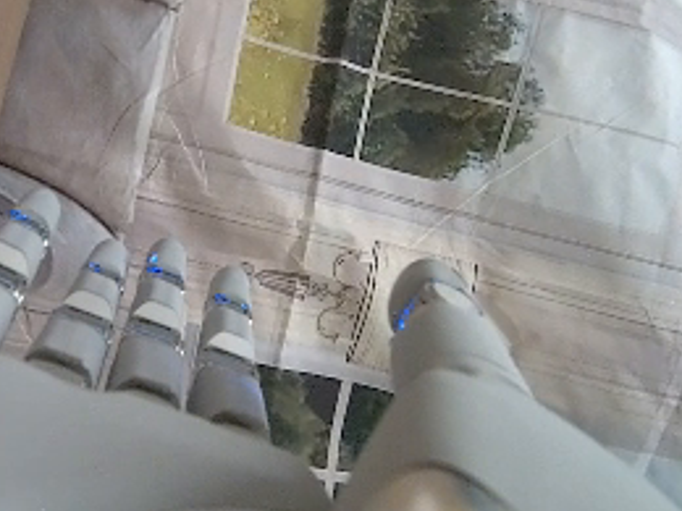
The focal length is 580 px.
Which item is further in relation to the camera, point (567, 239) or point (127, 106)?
point (567, 239)

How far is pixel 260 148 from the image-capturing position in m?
0.528

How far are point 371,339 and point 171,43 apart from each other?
313 millimetres

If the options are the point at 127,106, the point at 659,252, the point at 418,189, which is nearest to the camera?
the point at 127,106

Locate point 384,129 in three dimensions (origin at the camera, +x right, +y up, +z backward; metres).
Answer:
(0.034, 0.109, -0.573)

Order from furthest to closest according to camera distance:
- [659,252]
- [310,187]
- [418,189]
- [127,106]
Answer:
1. [659,252]
2. [418,189]
3. [310,187]
4. [127,106]

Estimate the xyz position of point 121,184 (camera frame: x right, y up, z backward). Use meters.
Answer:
(-0.192, 0.058, -0.484)

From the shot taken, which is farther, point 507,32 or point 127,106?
point 507,32

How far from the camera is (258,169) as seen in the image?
1.727ft

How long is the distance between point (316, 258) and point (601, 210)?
0.880 ft

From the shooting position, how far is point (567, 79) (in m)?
0.601

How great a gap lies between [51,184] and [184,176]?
0.118 meters

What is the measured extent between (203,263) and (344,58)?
8.57 inches

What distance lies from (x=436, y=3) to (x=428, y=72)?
0.056 metres

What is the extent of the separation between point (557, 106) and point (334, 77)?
7.99 inches

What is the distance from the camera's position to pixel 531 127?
0.601 m

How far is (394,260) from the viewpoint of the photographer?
579 millimetres

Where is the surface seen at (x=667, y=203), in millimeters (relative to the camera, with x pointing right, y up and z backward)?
(288, 45, -642)

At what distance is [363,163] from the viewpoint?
56.7 cm

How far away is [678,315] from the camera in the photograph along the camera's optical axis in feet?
2.163

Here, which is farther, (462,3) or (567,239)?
(567,239)

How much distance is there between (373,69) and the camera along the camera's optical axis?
566mm

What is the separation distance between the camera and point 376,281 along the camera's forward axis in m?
0.571
